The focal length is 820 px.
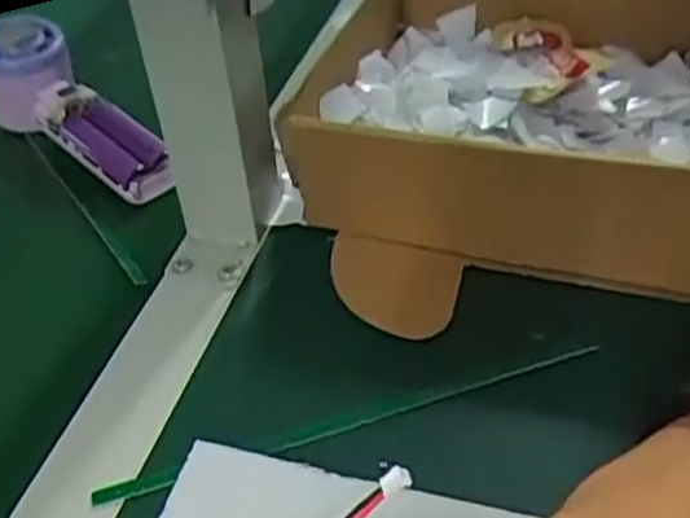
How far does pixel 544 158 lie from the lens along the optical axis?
346 millimetres

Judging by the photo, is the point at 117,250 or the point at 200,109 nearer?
the point at 200,109

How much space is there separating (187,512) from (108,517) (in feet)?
0.12

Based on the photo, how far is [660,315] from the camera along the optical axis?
0.38m

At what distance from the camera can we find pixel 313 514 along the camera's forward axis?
0.30m

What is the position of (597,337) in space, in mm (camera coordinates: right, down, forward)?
(113, 35, 370)

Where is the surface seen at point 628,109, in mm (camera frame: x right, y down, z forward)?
(162, -85, 467)

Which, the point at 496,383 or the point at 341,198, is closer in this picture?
the point at 496,383

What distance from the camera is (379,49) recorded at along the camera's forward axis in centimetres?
49.5

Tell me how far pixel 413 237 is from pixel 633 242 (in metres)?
0.10

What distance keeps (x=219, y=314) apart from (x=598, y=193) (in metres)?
0.18

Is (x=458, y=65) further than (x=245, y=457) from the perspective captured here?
Yes

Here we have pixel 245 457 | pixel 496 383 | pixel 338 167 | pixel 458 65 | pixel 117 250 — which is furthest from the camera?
pixel 458 65

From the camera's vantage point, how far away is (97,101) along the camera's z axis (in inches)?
19.64

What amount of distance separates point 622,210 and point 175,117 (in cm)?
20.8

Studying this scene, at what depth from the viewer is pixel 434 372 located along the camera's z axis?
358 millimetres

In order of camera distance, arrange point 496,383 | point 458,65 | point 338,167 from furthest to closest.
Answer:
point 458,65, point 338,167, point 496,383

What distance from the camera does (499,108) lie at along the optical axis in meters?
0.45

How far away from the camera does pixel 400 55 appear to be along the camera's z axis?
0.51 metres

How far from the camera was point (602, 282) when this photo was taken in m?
0.39

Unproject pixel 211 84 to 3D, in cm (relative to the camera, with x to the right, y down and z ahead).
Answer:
(-6.0, -7.8, 36.8)

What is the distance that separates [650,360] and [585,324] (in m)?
0.03

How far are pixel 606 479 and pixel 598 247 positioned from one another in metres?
0.14
